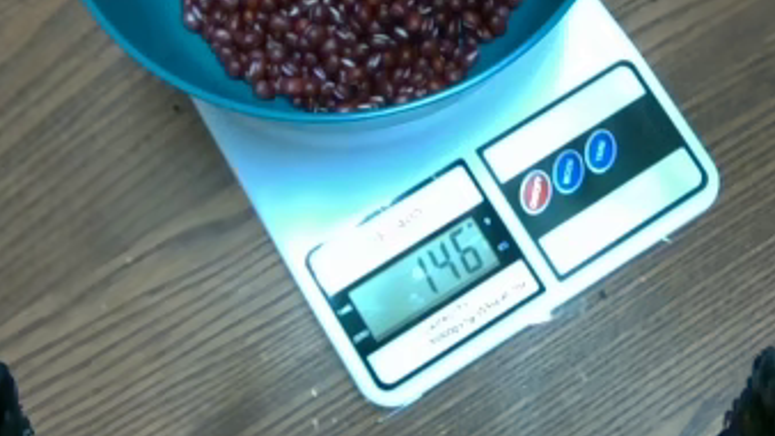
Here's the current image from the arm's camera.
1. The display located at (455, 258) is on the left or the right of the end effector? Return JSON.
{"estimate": "right"}
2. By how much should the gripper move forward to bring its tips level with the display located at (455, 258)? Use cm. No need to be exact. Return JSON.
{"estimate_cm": 15}
